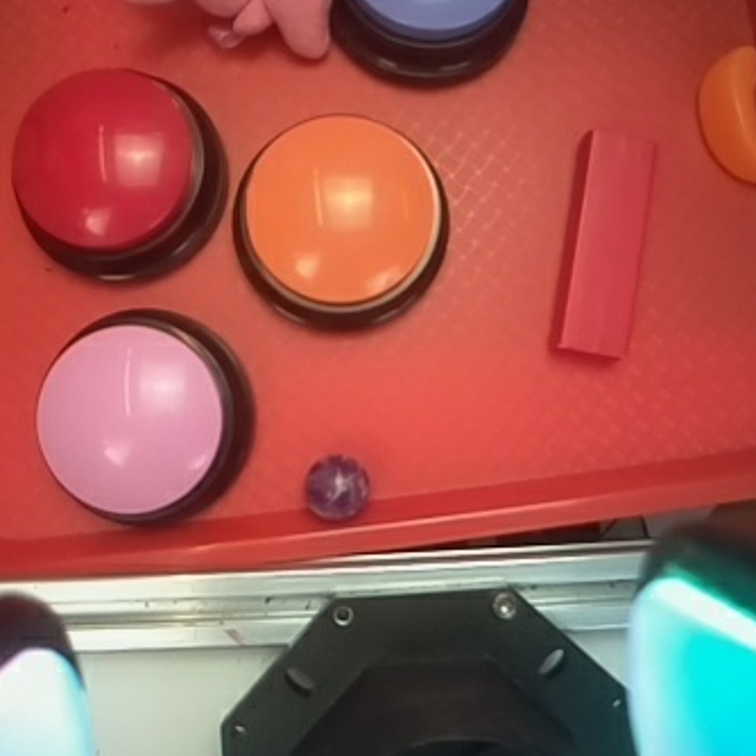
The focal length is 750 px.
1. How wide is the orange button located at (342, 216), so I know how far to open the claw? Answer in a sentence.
Measured across, the orange button located at (342, 216) comes to 7.8 centimeters.
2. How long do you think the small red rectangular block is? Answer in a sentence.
The longest measurement of the small red rectangular block is around 8.8 centimeters.
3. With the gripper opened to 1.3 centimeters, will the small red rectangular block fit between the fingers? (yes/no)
No.
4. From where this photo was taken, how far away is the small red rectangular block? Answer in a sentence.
The small red rectangular block has a depth from the camera of 29.4 centimeters.
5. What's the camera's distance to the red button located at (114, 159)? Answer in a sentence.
The camera depth at the red button located at (114, 159) is 28.1 centimeters.
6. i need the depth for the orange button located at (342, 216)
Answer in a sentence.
Looking through the camera, the orange button located at (342, 216) is about 28.1 centimeters away.
